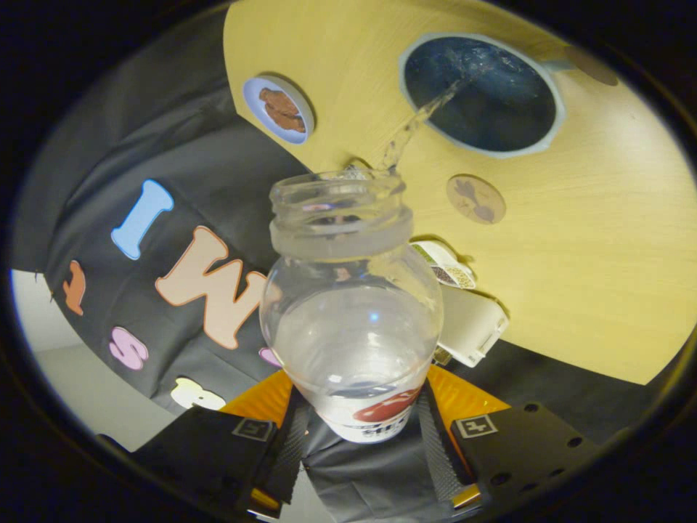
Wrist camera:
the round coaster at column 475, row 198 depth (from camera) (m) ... 0.274
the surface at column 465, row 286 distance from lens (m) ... 0.451
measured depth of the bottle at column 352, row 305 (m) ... 0.071
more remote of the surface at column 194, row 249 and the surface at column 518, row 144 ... surface at column 194, row 249
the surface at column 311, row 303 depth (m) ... 0.072
